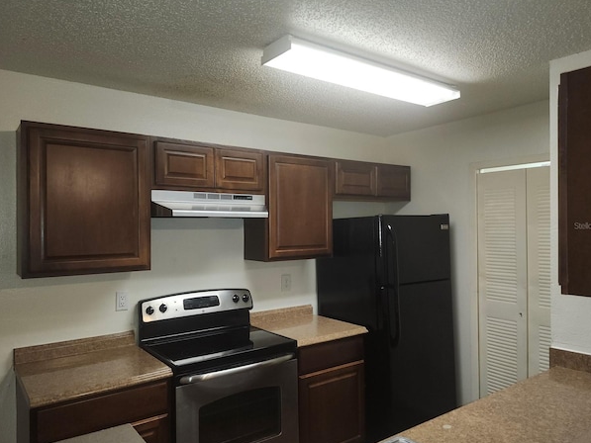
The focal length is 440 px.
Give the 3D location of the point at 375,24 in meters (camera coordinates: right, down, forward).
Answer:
(0.31, -0.77, 1.71)

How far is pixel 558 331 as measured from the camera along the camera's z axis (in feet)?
6.82

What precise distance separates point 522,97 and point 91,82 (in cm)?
257

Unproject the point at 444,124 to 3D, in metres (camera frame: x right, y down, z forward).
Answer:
(1.18, -0.77, 3.44)

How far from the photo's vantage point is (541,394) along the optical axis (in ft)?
5.51

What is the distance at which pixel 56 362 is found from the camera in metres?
2.22

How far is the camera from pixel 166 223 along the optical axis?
8.81 feet

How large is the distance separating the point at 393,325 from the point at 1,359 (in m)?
2.21

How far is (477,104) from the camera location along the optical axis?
9.49 ft

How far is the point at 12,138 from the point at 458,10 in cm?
215

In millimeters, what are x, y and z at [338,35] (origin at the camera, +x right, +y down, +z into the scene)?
(175, -766, 1795)

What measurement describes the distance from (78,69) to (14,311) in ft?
4.14

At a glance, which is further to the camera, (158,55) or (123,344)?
(123,344)

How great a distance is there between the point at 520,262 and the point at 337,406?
1582 mm

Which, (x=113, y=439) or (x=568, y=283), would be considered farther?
(x=113, y=439)

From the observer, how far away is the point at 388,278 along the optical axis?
2868 mm

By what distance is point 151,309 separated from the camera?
2.54 m

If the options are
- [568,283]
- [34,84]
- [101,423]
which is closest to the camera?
[568,283]

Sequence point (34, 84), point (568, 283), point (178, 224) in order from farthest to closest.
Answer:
point (178, 224) → point (34, 84) → point (568, 283)

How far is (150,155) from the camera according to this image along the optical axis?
2356mm

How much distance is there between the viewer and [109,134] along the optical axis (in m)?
2.20

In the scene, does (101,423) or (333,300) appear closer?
(101,423)

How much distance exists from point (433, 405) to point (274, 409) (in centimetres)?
127
